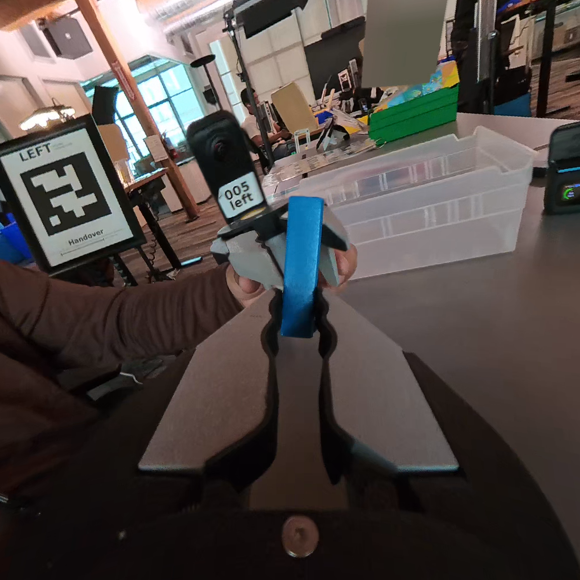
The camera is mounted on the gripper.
Prompt: Ranking the spot at (250, 472) and the spot at (266, 224) by distance from the camera, which comes out farther? Answer in a sentence.
Response: Of the spot at (250, 472) and the spot at (266, 224), the more remote from the camera is the spot at (266, 224).

Prompt: Ranking the spot at (307, 490) and the spot at (43, 264) by distance from the camera, which comes out farther? Answer in a sentence.
Response: Of the spot at (307, 490) and the spot at (43, 264), the more remote from the camera is the spot at (43, 264).

Prompt: Ranking the spot at (341, 262) and the spot at (480, 230) by distance from the camera, which comes out farther? Answer in a sentence.
Response: Of the spot at (341, 262) and the spot at (480, 230), the more remote from the camera is the spot at (480, 230).

Prompt: Quick one: depth of the spot at (551, 222)? Answer in a sentence.
Response: The depth of the spot at (551, 222) is 38.1 cm.

Prompt: what's the real distance the spot at (341, 262) to the spot at (266, 224)
Answer in a sentence.
Response: From the spot at (341, 262) to the spot at (266, 224) it is 7.1 cm.

Prompt: How much is the distance from the spot at (43, 264) to the spot at (307, 490)? Answer in a sentence.
Response: The direct distance between the spot at (43, 264) and the spot at (307, 490) works out to 81.6 cm.

